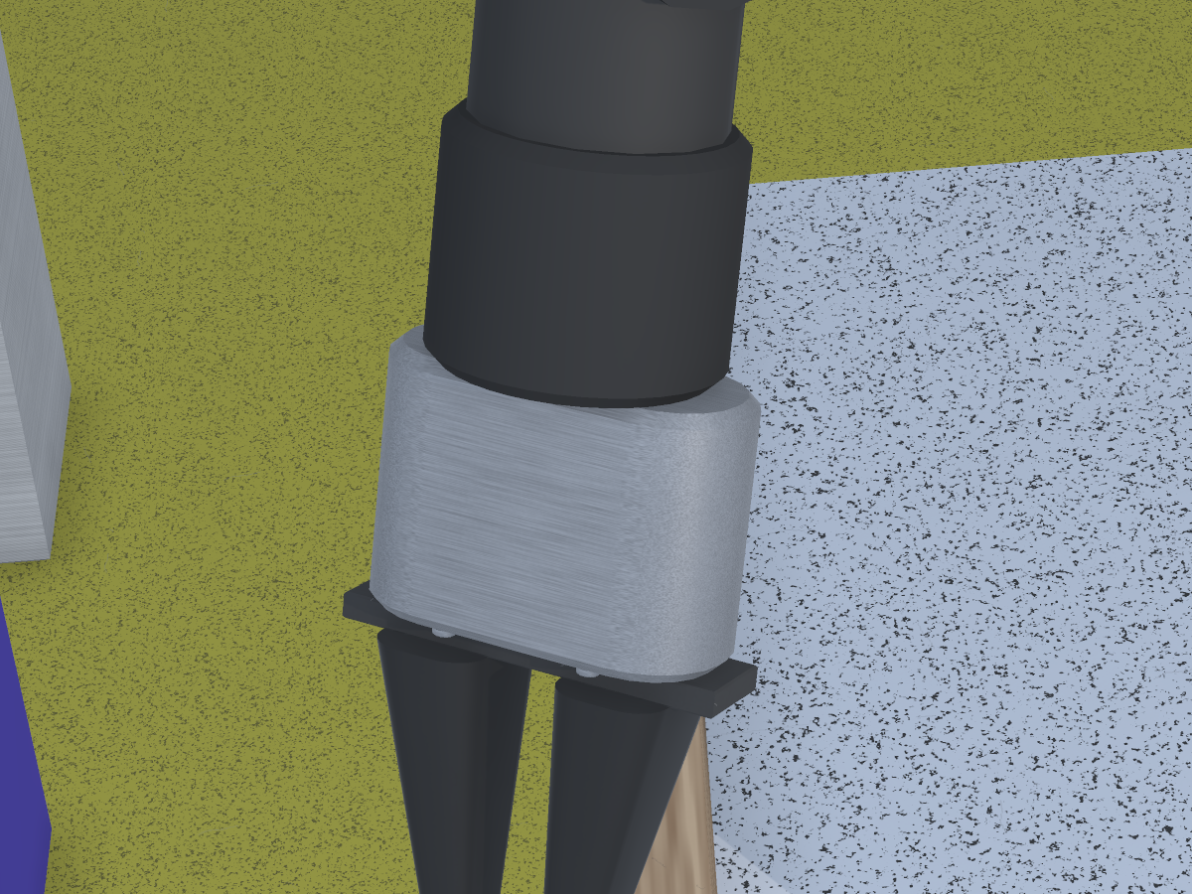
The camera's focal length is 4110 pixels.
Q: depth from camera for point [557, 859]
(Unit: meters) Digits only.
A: 0.86
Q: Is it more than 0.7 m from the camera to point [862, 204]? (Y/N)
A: Y.
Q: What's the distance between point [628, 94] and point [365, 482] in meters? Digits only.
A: 1.76
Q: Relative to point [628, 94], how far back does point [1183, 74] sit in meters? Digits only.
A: 2.04
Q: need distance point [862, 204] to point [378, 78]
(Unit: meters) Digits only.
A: 1.56
